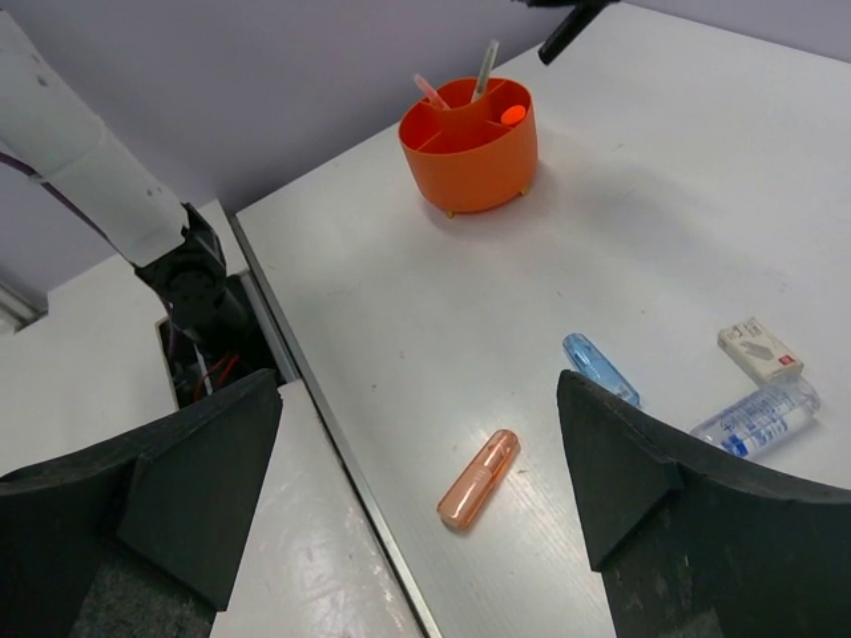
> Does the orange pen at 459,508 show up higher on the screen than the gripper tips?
no
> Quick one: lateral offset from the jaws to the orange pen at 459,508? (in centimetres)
right: 2.2
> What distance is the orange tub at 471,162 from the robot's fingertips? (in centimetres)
41.7
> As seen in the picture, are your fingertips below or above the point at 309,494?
above
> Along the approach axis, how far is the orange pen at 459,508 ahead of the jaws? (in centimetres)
5.5
